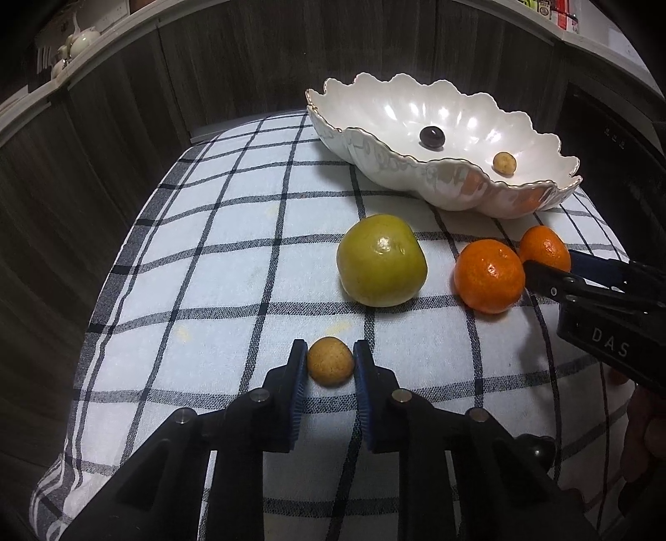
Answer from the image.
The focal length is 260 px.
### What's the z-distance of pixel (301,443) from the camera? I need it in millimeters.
101 millimeters.

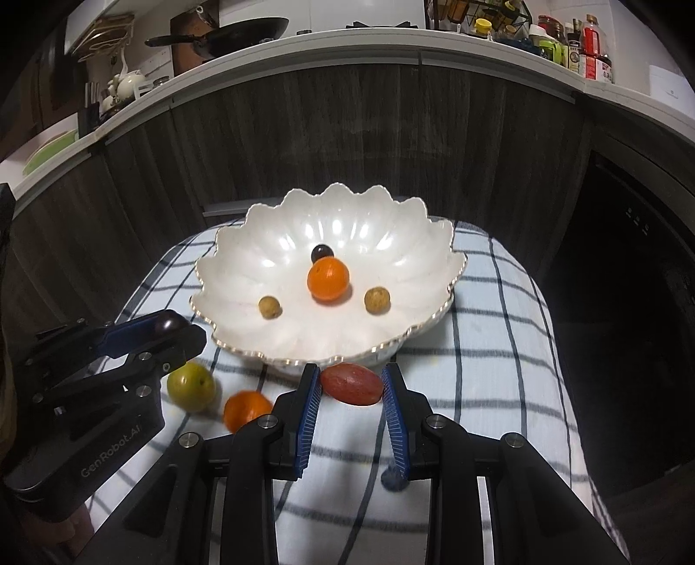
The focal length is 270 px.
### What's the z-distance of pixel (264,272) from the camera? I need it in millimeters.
332 millimeters.

